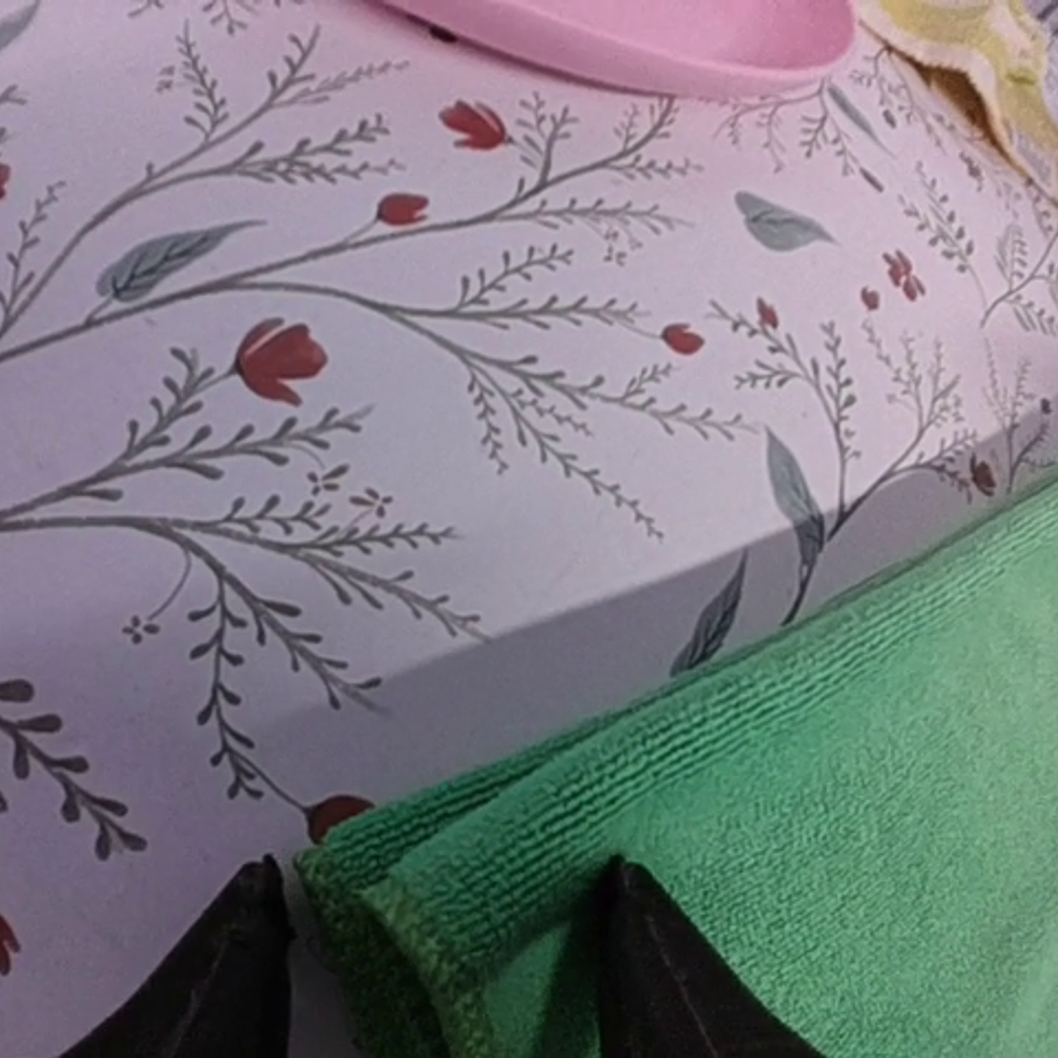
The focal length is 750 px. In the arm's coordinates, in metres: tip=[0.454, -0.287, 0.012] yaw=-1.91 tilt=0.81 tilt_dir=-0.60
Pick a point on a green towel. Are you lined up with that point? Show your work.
Green towel: at (891, 803)
Where the gripper would land if it went straight down: (442, 898)
Gap right in the picture ≈ 0.081 m
Gap up in the picture ≈ 0.006 m
Picture right, in the arm's axes = (cos(yaw), sin(yaw)) = (cos(-1.91), sin(-1.91)) = (-0.333, -0.943)
Picture up, in the arm's axes = (-sin(yaw), cos(yaw)) = (0.943, -0.333)
Move = gap right · picture right + gap up · picture up = 0.081 · (-0.333, -0.943) + 0.006 · (0.943, -0.333) = (-0.021, -0.078) m
Target = tip + move = (0.454, -0.287) + (-0.021, -0.078) = (0.433, -0.365) m
Distance to move = √((-0.021)² + (-0.078)²) = 0.081 m
Lined up (within 0.02 m)? 0.081 ≥ 0.02, so no
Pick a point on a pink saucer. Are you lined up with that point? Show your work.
Pink saucer: at (640, 45)
Where the gripper would land if it went straight down: (442, 898)
Gap right in the picture ≈ 0.037 m
Gap up in the picture ≈ 0.155 m
Picture right, in the arm's axes = (cos(yaw), sin(yaw)) = (cos(-1.91), sin(-1.91)) = (-0.333, -0.943)
Picture up, in the arm's axes = (-sin(yaw), cos(yaw)) = (0.943, -0.333)
Move = gap right · picture right + gap up · picture up = 0.037 · (-0.333, -0.943) + 0.155 · (0.943, -0.333) = (0.134, -0.087) m
Target = tip + move = (0.454, -0.287) + (0.134, -0.087) = (0.588, -0.374) m
Distance to move = √(0.134² + (-0.087)²) = 0.160 m
Lined up (within 0.02 m)? 0.160 ≥ 0.02, so no
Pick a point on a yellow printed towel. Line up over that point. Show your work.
Yellow printed towel: at (988, 42)
Where the gripper would land if it went straight down: (442, 898)
Gap right in the picture ≈ 0.235 m
Gap up in the picture ≈ 0.280 m
Picture right, in the arm's axes = (cos(yaw), sin(yaw)) = (cos(-1.91), sin(-1.91)) = (-0.333, -0.943)
Picture up, in the arm's axes = (-sin(yaw), cos(yaw)) = (0.943, -0.333)
Move = gap right · picture right + gap up · picture up = 0.235 · (-0.333, -0.943) + 0.280 · (0.943, -0.333) = (0.186, -0.315) m
Target = tip + move = (0.454, -0.287) + (0.186, -0.315) = (0.640, -0.602) m
Distance to move = √(0.186² + (-0.315)²) = 0.366 m
Lined up already (within 0.02 m)? 0.366 ≥ 0.02, so no
